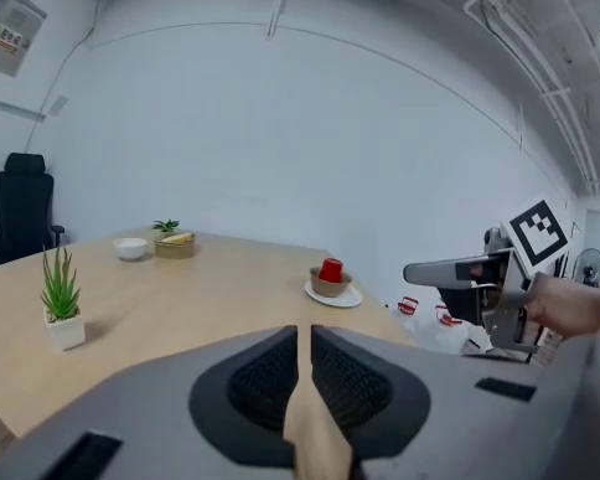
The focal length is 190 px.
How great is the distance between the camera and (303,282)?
548mm

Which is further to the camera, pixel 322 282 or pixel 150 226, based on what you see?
pixel 150 226

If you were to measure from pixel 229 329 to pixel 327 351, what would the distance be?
0.259 metres

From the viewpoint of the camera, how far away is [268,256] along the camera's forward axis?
2.468ft

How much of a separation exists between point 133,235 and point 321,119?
1.106 metres

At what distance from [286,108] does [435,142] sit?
1032 mm

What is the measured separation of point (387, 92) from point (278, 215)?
1071 millimetres

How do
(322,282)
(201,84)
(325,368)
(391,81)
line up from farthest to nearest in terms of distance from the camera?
(391,81) > (201,84) > (322,282) > (325,368)

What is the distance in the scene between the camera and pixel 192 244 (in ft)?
1.948

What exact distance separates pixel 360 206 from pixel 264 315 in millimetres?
891

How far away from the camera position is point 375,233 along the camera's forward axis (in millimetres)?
1091

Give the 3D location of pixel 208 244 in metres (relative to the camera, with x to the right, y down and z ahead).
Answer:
(-0.389, 0.022, 0.754)

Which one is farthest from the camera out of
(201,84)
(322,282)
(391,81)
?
(391,81)

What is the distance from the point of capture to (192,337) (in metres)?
0.244

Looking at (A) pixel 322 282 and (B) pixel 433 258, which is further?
(B) pixel 433 258

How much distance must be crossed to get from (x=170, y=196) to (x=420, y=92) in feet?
5.865

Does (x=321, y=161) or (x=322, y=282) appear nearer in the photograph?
(x=322, y=282)

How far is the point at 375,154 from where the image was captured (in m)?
1.012

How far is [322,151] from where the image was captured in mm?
981

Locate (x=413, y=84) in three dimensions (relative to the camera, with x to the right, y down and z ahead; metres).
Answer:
(0.795, -1.092, 0.956)

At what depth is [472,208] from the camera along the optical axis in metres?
1.162

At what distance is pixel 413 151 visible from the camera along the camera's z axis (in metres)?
1.034

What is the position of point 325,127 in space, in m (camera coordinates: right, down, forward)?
(0.143, -0.642, 0.958)
